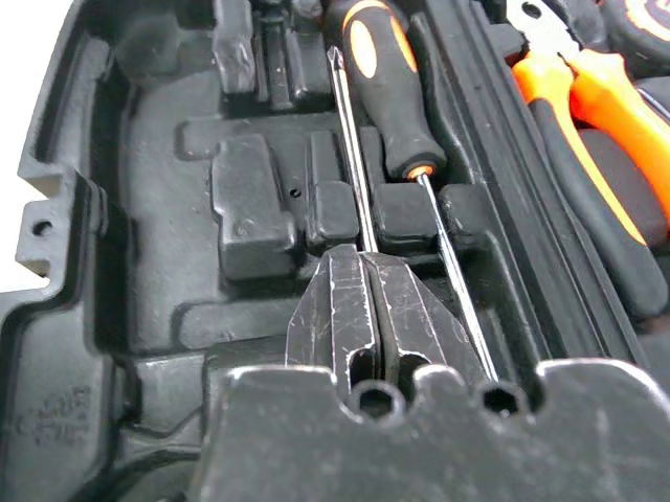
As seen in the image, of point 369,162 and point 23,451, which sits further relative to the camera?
point 369,162

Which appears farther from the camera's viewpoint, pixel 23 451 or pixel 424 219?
pixel 424 219

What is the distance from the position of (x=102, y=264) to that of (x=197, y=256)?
26 mm

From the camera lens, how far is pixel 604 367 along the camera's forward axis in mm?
47

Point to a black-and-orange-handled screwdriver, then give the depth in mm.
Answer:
(387, 95), 142 mm

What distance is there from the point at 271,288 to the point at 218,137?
6.3 cm

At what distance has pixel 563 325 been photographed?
0.347 ft

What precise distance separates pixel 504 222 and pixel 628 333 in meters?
0.042

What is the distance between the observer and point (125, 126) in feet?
0.481

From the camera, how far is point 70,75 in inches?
5.39

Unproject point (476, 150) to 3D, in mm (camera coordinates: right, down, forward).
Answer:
(47, -31, 133)

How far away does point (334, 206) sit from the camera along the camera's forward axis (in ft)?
0.399

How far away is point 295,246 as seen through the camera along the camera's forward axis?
0.118 metres

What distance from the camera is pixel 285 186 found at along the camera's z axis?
0.133m

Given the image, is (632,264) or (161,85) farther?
(161,85)

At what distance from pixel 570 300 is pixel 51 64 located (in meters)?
0.171

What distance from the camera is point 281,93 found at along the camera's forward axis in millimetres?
156

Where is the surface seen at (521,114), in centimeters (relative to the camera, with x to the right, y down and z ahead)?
(6.2, -4.3, 13.5)
